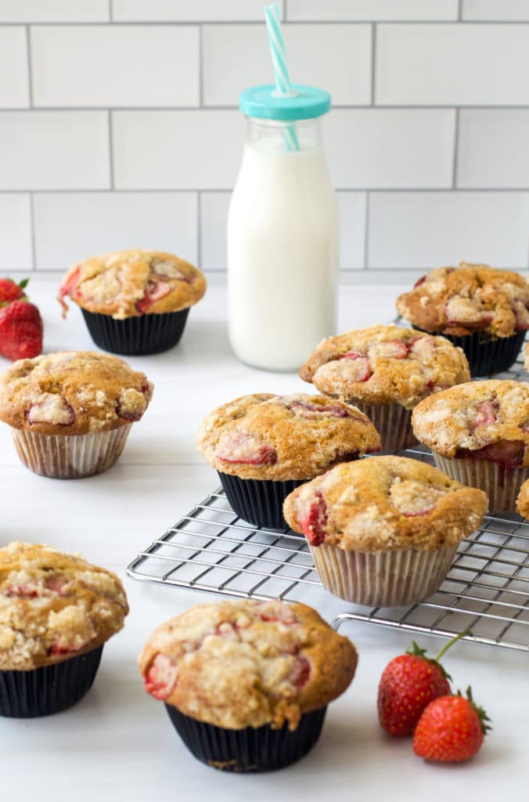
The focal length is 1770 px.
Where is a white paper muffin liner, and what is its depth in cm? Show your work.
Location: (383, 573)
Edge pixels: (318, 573), (447, 573)
Span in the image = 447 - 318 = 129 px
Real span ≈ 5.4 cm
Distance = focal length × real span / span in the image = 1770 × 5.4 / 129 = 74.1 cm
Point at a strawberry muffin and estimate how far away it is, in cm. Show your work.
Location: (248, 680)
Edge pixels: (143, 679), (350, 680)
Span in the image = √((350 - 143)² + (680 - 679)²) = 207 px
Real span ≈ 7.6 cm
Distance = focal length × real span / span in the image = 1770 × 7.6 / 207 = 65.0 cm
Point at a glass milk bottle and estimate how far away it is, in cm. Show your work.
Location: (283, 233)
Edge pixels: (278, 370), (295, 86)
Span in the image = √((295 - 278)² + (370 - 86)²) = 285 px
Real span ≈ 16.4 cm
Distance = focal length × real span / span in the image = 1770 × 16.4 / 285 = 101.9 cm
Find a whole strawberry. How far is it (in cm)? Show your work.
Location: (410, 688)
Edge pixels: (384, 729), (462, 632)
Span in the image = √((462 - 384)² + (729 - 632)²) = 124 px
Real span ≈ 4.7 cm
Distance = focal length × real span / span in the image = 1770 × 4.7 / 124 = 67.1 cm
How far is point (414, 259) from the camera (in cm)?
128.3
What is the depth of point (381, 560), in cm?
73.7
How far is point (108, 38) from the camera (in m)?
1.195
